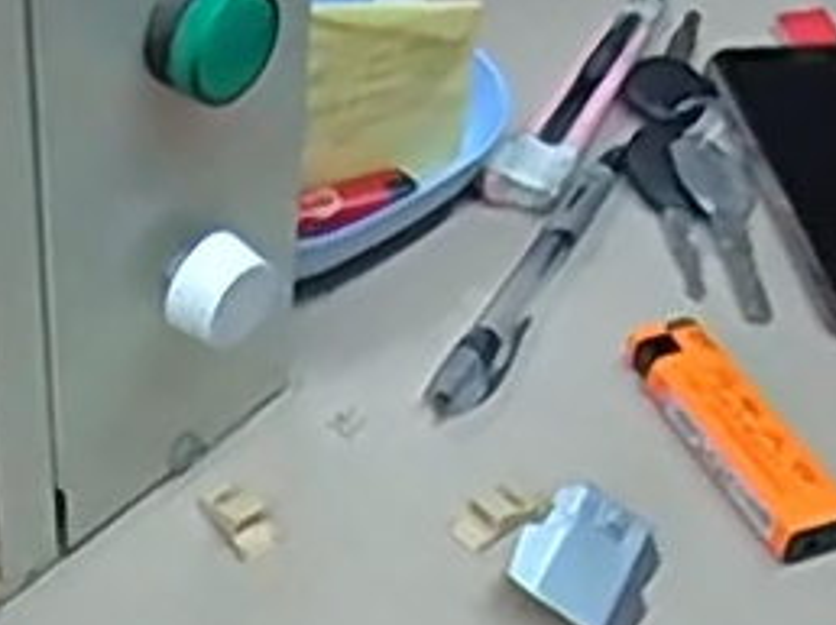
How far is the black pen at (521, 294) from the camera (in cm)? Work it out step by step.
Opposite edges: (621, 147), (431, 412)
Physical size across the line of sight: about 9.5 cm
Size in the image = sqrt((621 - 431)^2 + (412 - 147)^2) = 326 px
Focal length: about 1870 px
Depth = focal length * physical size / size in the image = 1870 * 9.5 / 326 = 54.5 cm
